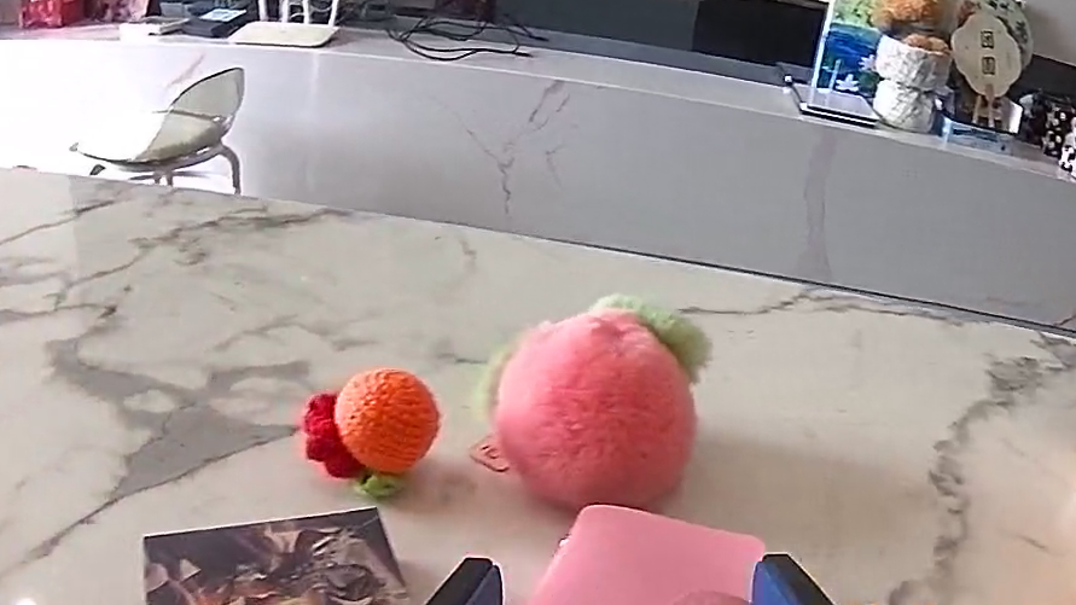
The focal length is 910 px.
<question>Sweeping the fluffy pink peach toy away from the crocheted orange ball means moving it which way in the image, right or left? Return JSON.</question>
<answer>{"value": "right"}</answer>
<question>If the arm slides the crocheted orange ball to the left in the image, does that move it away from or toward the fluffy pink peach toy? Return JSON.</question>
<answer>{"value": "away from"}</answer>
